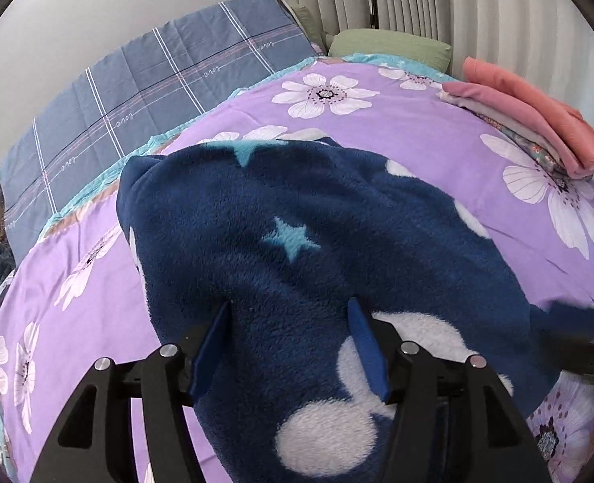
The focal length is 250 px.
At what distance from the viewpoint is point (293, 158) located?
15.1 cm

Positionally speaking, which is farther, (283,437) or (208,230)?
(208,230)

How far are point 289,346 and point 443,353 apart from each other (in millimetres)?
70

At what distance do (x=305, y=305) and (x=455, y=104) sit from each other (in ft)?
1.53

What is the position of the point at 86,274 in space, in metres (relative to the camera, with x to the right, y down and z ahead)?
(-0.323, 0.051, 0.274)

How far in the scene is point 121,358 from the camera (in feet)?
0.59

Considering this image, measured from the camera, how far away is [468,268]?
0.370 ft

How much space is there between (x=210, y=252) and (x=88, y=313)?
0.26 metres

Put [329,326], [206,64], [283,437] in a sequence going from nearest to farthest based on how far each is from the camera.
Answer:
[283,437] → [329,326] → [206,64]

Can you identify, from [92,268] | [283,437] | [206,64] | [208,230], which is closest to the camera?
[283,437]

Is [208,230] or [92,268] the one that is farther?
[92,268]

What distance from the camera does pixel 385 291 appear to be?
112 millimetres

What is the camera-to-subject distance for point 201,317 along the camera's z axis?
4.26 inches

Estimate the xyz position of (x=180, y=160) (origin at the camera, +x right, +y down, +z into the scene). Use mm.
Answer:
(-80, -56, 151)

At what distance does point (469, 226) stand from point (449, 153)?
0.16 meters

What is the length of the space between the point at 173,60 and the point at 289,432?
1.05 m

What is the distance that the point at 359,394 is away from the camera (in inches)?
3.25

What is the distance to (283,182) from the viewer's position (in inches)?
5.66

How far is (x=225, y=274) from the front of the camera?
4.45 inches

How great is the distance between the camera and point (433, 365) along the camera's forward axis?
0.06 meters

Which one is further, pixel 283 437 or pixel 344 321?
pixel 344 321

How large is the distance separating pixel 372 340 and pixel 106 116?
961mm

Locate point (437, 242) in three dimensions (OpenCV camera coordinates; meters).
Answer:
(0.078, 0.001, 0.122)
